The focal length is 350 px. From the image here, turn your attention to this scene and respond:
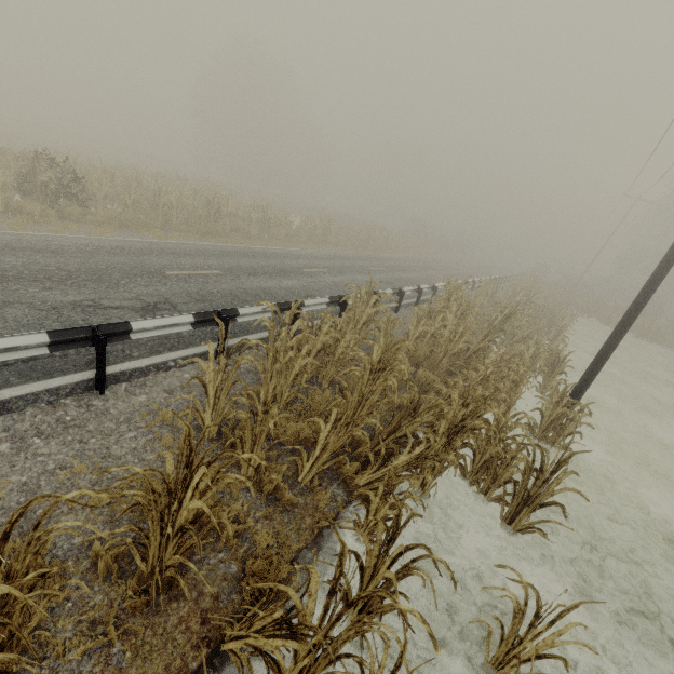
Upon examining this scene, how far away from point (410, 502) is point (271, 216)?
779 inches

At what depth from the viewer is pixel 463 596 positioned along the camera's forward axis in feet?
13.8

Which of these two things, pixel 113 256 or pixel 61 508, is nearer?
pixel 61 508

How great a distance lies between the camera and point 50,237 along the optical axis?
9.48m

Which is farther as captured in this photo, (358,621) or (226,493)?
(226,493)

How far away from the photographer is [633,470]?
28.1 feet

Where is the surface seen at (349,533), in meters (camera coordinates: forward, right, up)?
(4.34, 0.15, -2.47)

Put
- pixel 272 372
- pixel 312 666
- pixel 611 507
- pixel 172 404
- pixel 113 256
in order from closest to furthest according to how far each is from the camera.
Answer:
1. pixel 312 666
2. pixel 172 404
3. pixel 272 372
4. pixel 611 507
5. pixel 113 256

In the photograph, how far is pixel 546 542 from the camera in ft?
17.8

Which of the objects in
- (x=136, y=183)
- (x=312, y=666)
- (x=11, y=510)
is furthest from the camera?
(x=136, y=183)

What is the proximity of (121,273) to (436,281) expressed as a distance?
18.0m

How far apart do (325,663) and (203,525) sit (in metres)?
1.65

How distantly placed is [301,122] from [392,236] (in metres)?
33.0

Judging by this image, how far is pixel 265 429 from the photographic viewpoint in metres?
3.88

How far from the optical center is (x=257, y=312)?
7.01 m

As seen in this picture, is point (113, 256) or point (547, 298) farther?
point (547, 298)
